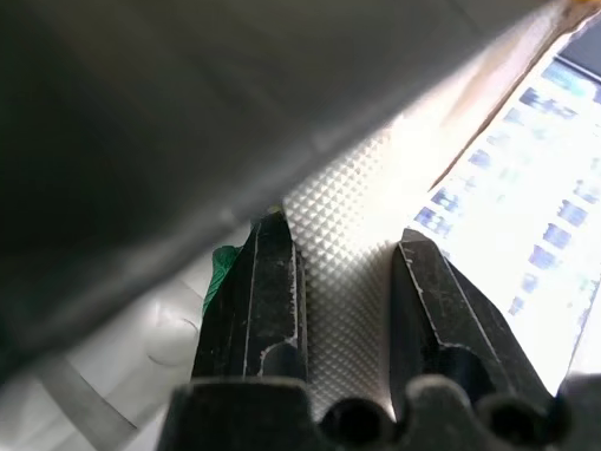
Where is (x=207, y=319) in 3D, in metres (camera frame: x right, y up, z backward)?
(-0.014, -0.014, -0.069)

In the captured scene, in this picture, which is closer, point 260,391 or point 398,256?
point 260,391

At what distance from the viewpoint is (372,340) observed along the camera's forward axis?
0.083m

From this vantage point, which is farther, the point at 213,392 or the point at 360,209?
the point at 360,209

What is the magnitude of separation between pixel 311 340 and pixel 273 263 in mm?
18

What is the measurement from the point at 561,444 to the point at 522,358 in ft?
0.046

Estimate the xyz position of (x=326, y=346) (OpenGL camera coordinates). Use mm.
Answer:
(5, -21, -81)

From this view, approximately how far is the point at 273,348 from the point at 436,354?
0.023 meters

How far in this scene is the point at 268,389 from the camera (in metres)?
0.056

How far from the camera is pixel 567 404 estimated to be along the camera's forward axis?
0.180 ft

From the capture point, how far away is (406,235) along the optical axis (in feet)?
0.276

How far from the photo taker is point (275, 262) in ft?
0.237

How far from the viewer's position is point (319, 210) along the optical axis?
0.079m

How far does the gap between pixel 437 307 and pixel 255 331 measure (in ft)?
0.088

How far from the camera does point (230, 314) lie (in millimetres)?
67

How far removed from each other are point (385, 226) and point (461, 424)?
3.6 centimetres

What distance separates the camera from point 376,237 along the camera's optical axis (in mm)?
81

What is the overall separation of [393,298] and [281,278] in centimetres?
2.2

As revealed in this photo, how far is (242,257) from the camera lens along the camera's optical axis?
75 millimetres

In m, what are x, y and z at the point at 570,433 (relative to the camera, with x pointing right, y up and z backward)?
(0.030, -0.023, -0.051)

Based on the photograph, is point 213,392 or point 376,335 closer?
point 213,392
